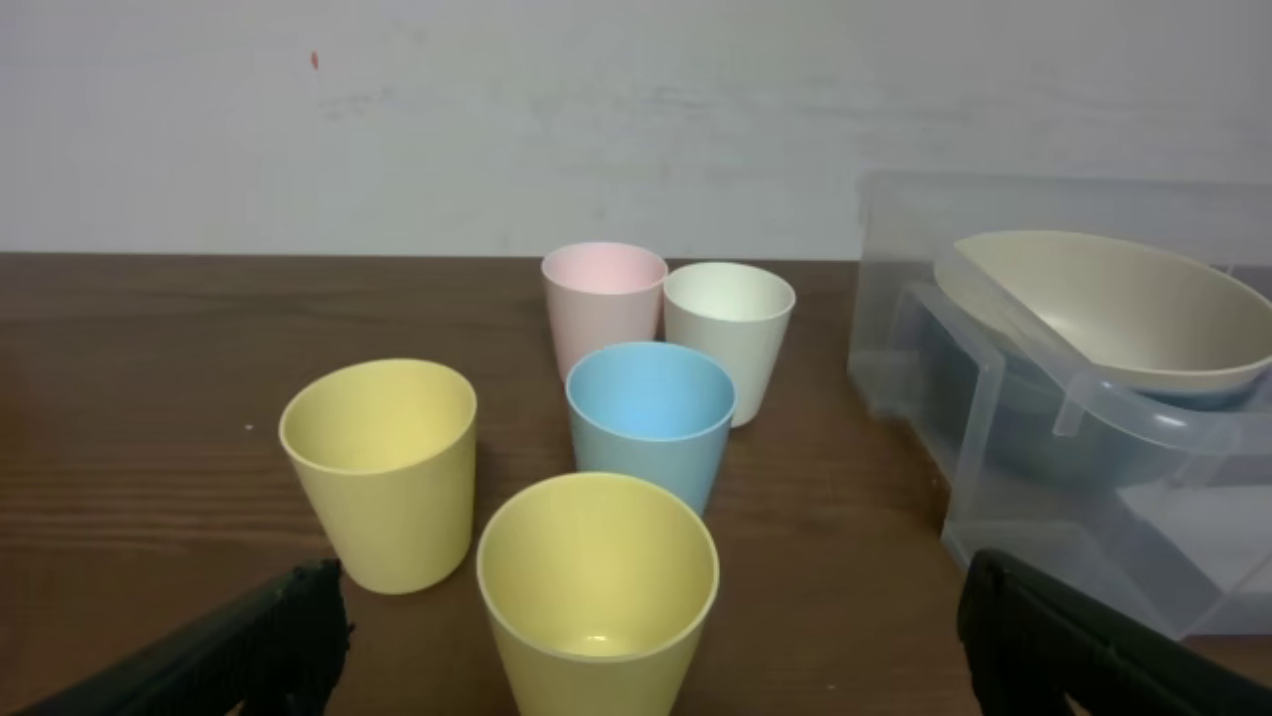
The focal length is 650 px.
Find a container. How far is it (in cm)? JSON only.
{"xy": [1110, 480], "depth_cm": 24.0}
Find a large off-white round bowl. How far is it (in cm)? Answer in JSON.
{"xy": [1159, 317], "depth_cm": 40.2}
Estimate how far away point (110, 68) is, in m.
0.494
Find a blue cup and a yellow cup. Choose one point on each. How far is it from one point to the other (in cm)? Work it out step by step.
Blue cup: pixel (650, 394), depth ≈ 32.2 cm
Yellow cup: pixel (378, 436), depth ≈ 29.4 cm
Gap across the image ≈ 12.6 cm
Depth gap = 32.2 - 29.4 = 2.8 cm
Total distance = √(gap across the image² + depth gap²) = √(12.6² + 2.8²) = 12.9 cm
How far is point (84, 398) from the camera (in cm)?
39.6
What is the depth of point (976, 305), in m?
0.300
